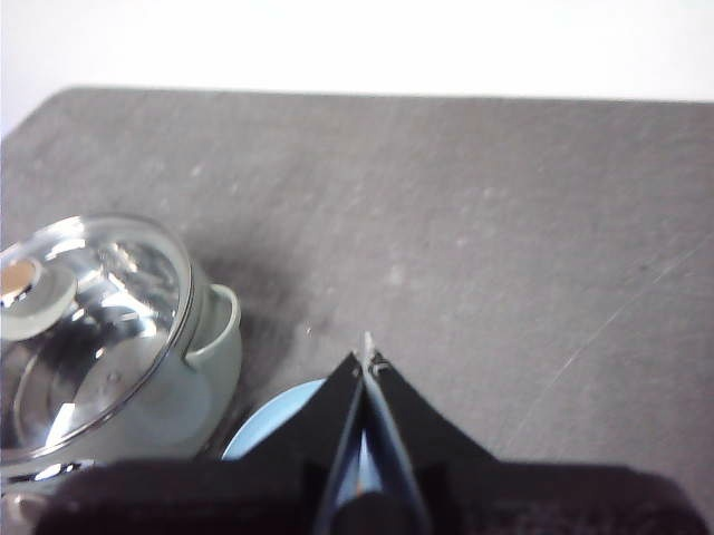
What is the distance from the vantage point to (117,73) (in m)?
0.830

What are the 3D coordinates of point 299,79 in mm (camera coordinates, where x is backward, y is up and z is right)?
(-755, 279, -99)

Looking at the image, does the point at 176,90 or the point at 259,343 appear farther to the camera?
the point at 176,90

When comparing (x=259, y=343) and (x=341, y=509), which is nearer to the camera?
(x=341, y=509)

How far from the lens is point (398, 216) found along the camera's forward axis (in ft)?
1.869

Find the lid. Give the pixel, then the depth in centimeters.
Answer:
[95,322], 45.9 centimeters

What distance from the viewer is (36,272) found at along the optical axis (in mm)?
381

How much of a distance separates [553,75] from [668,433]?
444 millimetres

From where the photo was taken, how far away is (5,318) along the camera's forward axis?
39.2cm

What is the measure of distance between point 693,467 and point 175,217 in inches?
22.78

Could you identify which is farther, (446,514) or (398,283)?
(398,283)

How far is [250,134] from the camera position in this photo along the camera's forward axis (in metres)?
0.707

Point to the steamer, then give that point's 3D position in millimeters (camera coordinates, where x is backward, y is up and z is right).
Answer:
(216, 362), at (-379, -73, -112)

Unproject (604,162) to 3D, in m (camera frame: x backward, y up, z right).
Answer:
(-0.583, 0.120, 0.275)

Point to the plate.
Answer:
(269,426)

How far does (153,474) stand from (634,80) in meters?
0.701

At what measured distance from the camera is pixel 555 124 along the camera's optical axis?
2.090ft

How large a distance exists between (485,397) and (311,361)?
16.1cm

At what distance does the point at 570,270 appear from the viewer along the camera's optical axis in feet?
1.642

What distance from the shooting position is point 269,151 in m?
0.679
